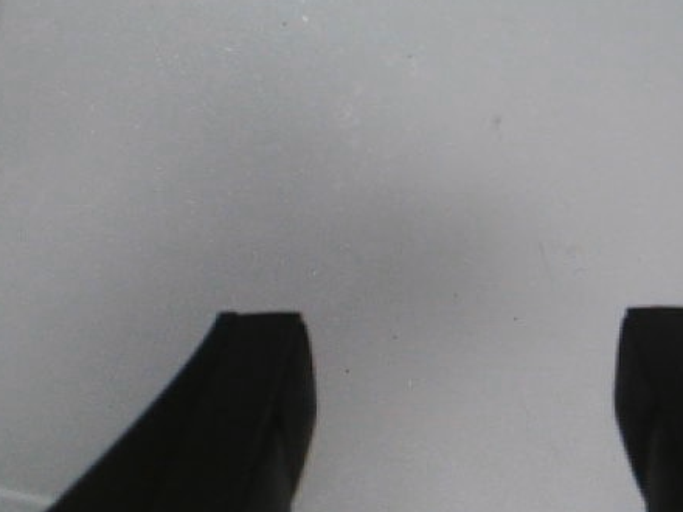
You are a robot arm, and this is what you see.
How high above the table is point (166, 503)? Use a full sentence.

Point (166, 503) is 8.7 inches above the table.

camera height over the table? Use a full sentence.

The lens's height over the table is 11.9 inches.

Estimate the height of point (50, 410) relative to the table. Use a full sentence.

Measured up from the table, point (50, 410) is at 0.0 inches.

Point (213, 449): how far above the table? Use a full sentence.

Point (213, 449) is 8.5 inches above the table.

